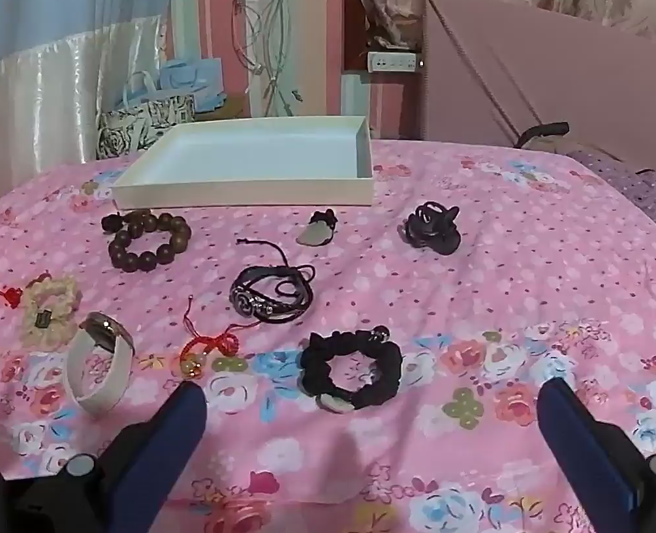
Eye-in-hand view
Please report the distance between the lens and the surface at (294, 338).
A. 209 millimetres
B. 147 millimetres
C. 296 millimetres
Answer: C
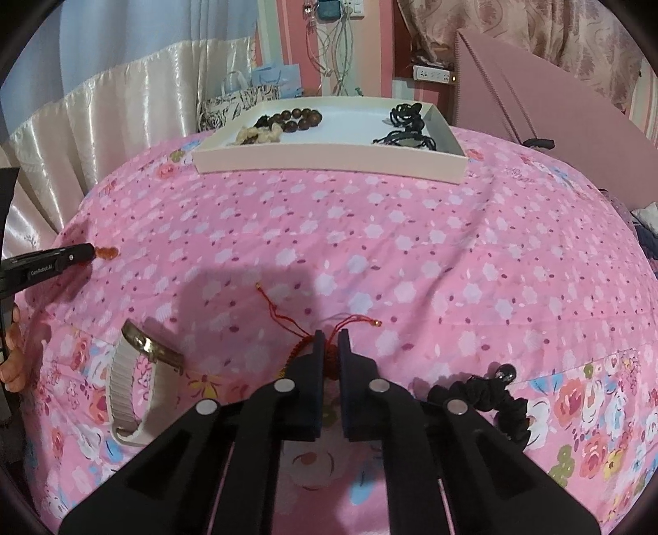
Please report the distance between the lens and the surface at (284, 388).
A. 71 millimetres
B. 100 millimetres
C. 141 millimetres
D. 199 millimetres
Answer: A
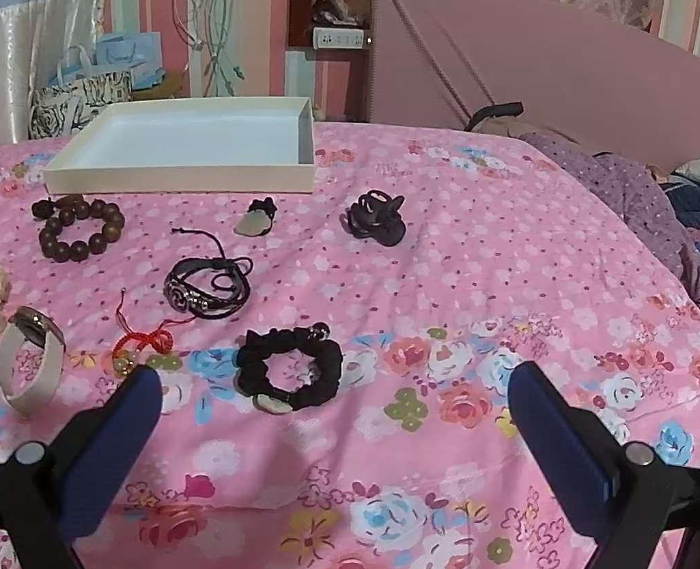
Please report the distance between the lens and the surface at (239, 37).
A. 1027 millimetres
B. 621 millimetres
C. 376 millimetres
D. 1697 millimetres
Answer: A
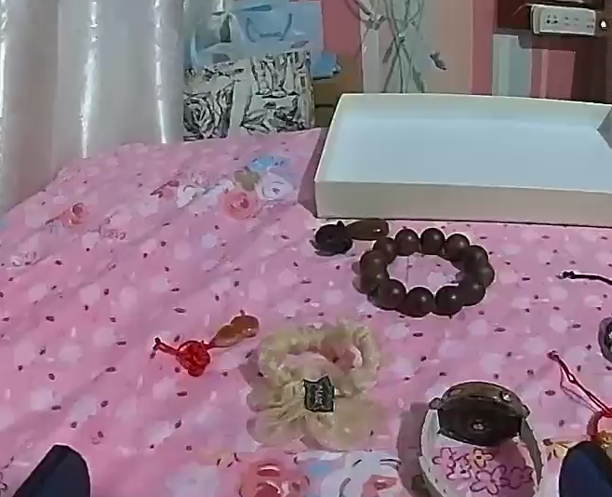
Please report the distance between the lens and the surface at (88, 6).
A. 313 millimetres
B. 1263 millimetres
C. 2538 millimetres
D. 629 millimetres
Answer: D
